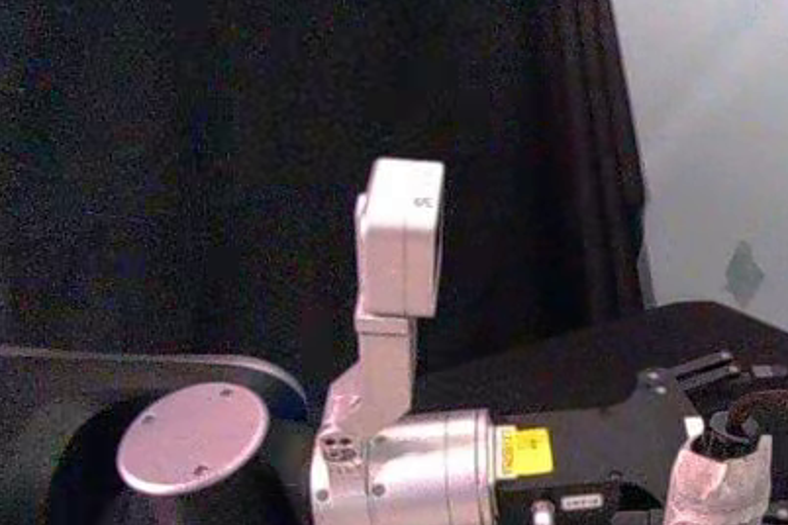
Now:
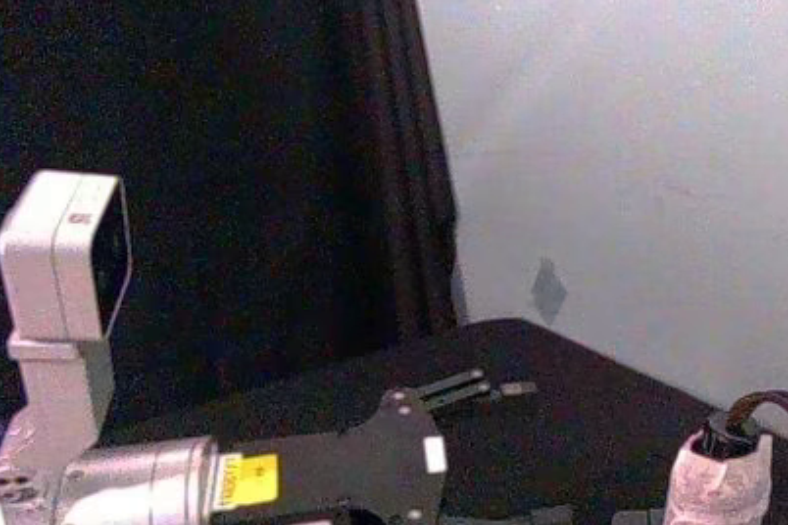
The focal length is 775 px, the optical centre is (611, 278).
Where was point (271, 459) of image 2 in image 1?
[542, 432]
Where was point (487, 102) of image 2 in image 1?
[682, 86]
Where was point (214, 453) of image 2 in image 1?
[491, 424]
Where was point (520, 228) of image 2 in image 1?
[715, 211]
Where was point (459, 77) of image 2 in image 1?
[653, 62]
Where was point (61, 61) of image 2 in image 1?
[301, 63]
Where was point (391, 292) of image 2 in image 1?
[582, 275]
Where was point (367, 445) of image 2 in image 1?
[630, 423]
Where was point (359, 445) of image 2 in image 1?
[622, 423]
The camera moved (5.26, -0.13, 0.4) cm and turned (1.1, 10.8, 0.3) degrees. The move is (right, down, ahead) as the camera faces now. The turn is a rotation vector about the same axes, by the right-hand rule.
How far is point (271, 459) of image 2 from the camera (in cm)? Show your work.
Same point in image 1: (542, 432)
Lens distortion: small
Without the rotation = (542, 432) rotated by (-1.1, -10.8, -0.3) degrees = (391, 454)
Shift in x = 391 - 271 = 120 px
Pixels from centre = 391 - 611 = -220 px
Depth = (focal length * move right - pixels from centre * move ahead) / shift = (775 * 5.26 - (-220) * 0.4) / 120 = (4076.5 - (-88)) / 120 = 4164.5 / 120 = 34.7 cm
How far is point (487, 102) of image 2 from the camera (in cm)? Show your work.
Same point in image 1: (682, 86)
Lens distortion: small
Without the rotation = (682, 86) rotated by (-1.1, -10.8, -0.3) degrees = (535, 102)
Shift in x = 535 - 487 = 48 px
Pixels from centre = 535 - 611 = -76 px
Depth = (focal length * move right - pixels from centre * move ahead) / shift = (775 * 5.26 - (-76) * 0.4) / 48 = (4076.5 - (-30.4)) / 48 = 4106.9 / 48 = 85.6 cm
